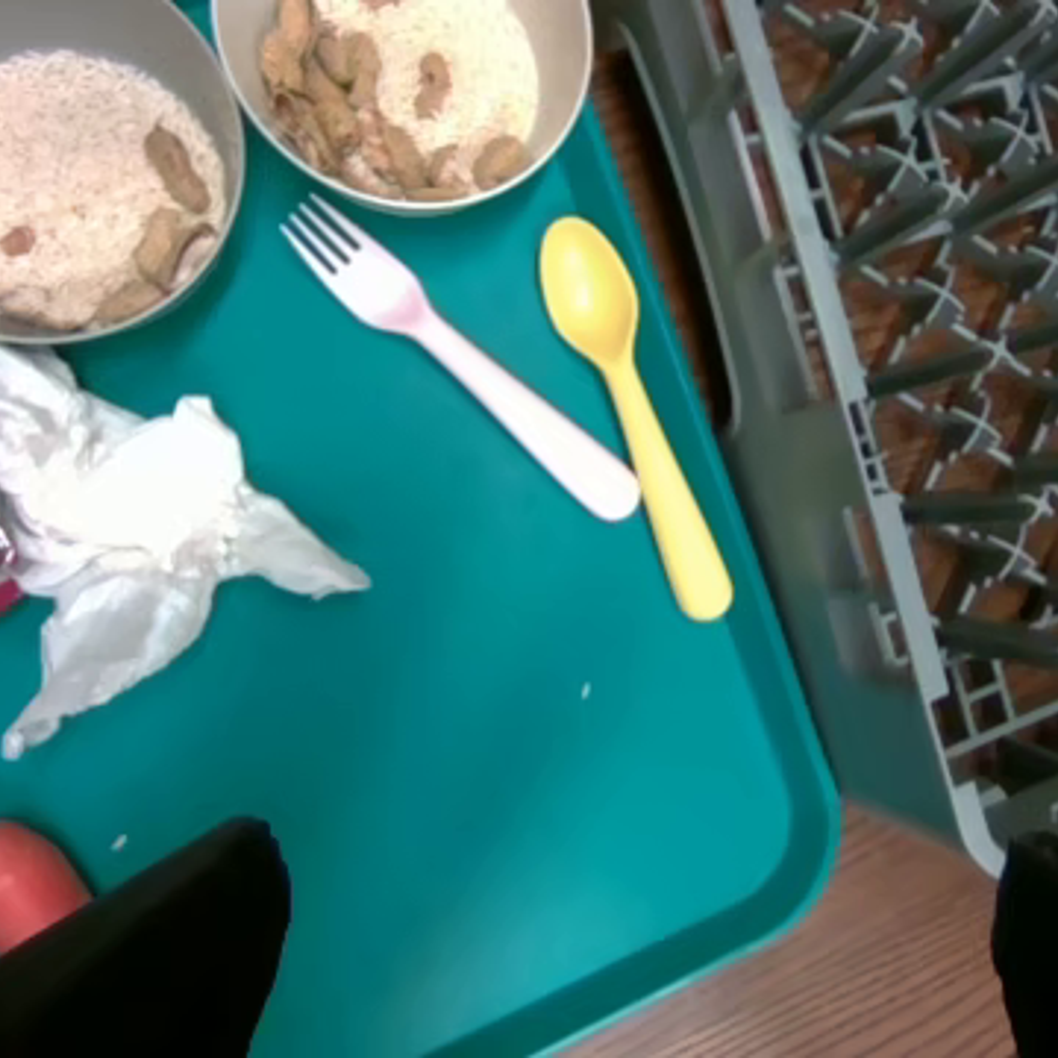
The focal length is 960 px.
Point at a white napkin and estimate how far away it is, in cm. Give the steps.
Pixel: (148, 524)
Endpoints: (34, 351), (178, 650)
Size in pixels = sqrt((178 - 34)**2 + (650 - 351)**2) = 332 px
Actual size ~ 10.2 cm
Depth = focal length * actual size / size in pixels = 960 * 10.2 / 332 = 29.5 cm
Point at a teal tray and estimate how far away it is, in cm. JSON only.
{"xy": [512, 747], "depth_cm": 35.9}
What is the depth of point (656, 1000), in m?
0.377
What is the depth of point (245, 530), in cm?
31.4
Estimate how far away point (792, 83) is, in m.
0.379
